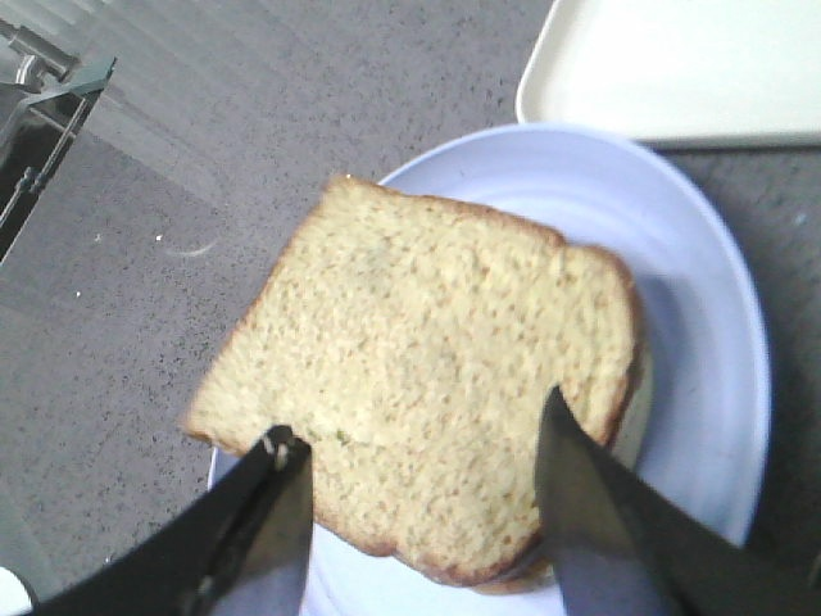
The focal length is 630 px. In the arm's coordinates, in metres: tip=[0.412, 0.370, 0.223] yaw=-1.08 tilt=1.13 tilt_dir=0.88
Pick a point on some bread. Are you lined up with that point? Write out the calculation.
Bread: pixel (412, 330)
Spot straight below the gripper: (640, 564)
Error right in the image: about -0.037 m
Error up in the image: about 0.066 m
Image right, in the arm's axes = (cos(yaw), sin(yaw)) = (cos(-1.08), sin(-1.08)) = (0.471, -0.882)
Image up, in the arm's axes = (-sin(yaw), cos(yaw)) = (0.882, 0.471)
Move = error right * image right + error up * image up = -0.037 * (0.471, -0.882) + 0.066 * (0.882, 0.471) = (0.041, 0.064) m
Target = tip + move = (0.412, 0.370) + (0.041, 0.064) = (0.453, 0.434) m
Length of the move = sqrt(0.041^2 + 0.064^2) = 0.076 m
Lined up (within 0.02 m)? 0.076 >= 0.02, so no
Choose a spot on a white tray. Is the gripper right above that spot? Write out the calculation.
White tray: pixel (657, 71)
Spot straight below the gripper: (640, 564)
Error right in the image: about 0.050 m
Error up in the image: about 0.170 m
Image right, in the arm's axes = (cos(yaw), sin(yaw)) = (cos(-1.08), sin(-1.08)) = (0.471, -0.882)
Image up, in the arm's axes = (-sin(yaw), cos(yaw)) = (0.882, 0.471)
Move = error right * image right + error up * image up = 0.050 * (0.471, -0.882) + 0.170 * (0.882, 0.471) = (0.173, 0.036) m
Target = tip + move = (0.412, 0.370) + (0.173, 0.036) = (0.585, 0.406) m
Length of the move = sqrt(0.173^2 + 0.036^2) = 0.177 m
Lined up (within 0.02 m)? 0.177 >= 0.02, so no
